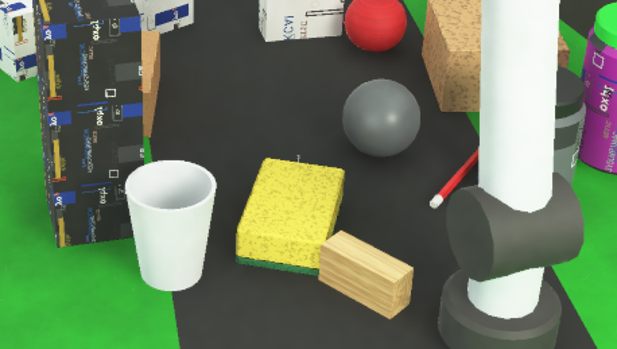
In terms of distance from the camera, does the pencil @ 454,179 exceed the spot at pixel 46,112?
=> yes
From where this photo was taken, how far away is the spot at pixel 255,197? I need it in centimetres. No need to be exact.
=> 99
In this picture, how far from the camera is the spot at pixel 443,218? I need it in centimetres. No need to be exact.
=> 103
